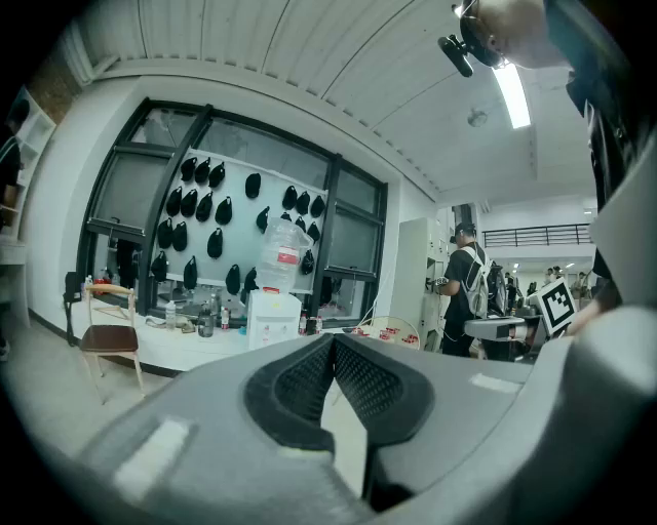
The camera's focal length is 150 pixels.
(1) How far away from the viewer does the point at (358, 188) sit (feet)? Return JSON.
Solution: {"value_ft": 6.8}
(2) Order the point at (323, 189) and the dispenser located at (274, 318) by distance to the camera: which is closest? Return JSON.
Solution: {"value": "dispenser located at (274, 318)"}
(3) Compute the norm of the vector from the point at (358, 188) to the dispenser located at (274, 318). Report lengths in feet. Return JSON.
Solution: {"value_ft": 6.4}
